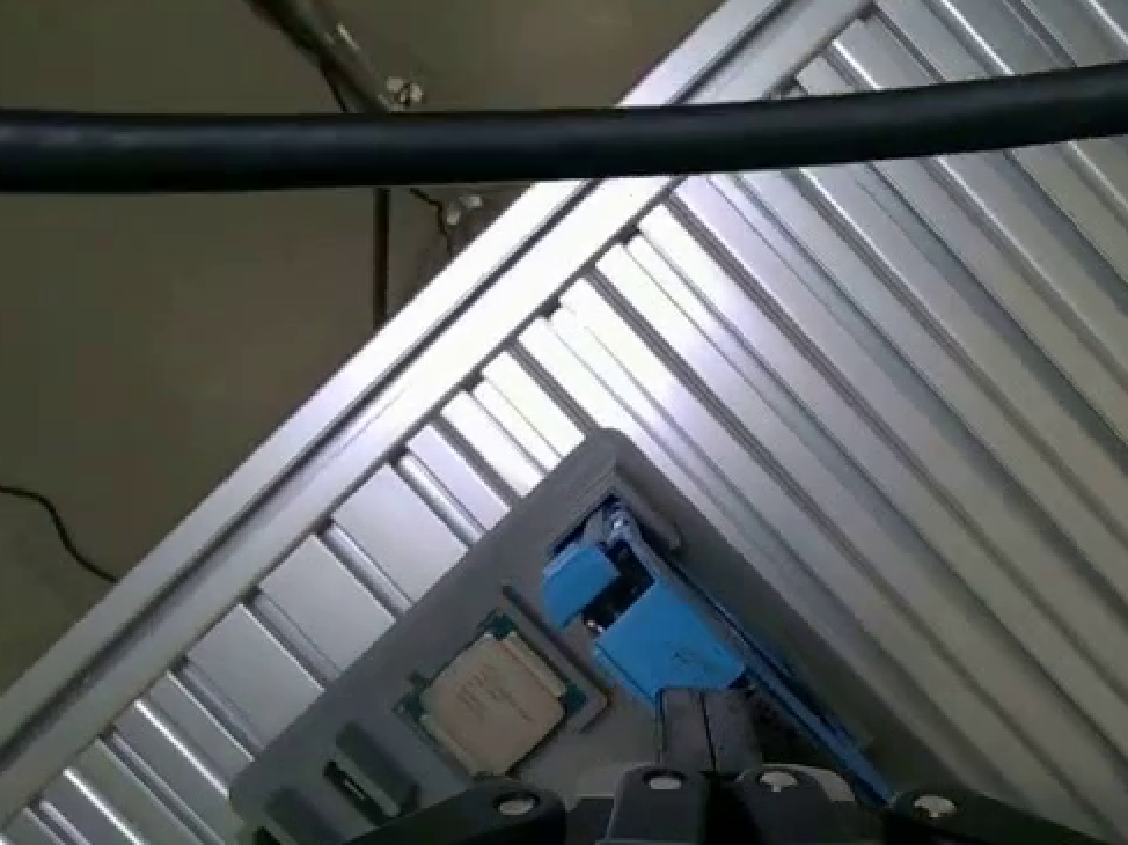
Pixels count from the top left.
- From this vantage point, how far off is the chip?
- 12.9 inches
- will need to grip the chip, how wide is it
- 1.9 inches
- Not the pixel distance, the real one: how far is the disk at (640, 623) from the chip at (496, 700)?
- 6.3 inches
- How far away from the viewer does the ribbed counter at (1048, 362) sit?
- 13.5 inches
